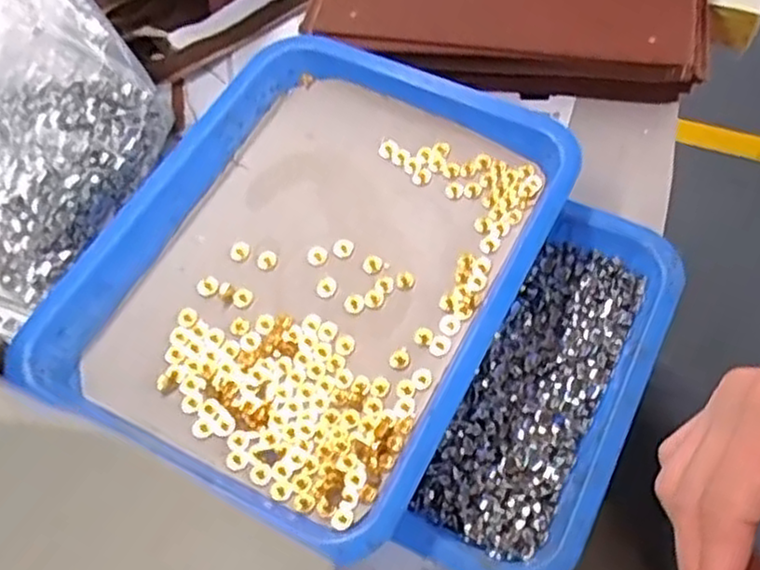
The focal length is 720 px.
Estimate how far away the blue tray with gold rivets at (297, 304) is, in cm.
40.9
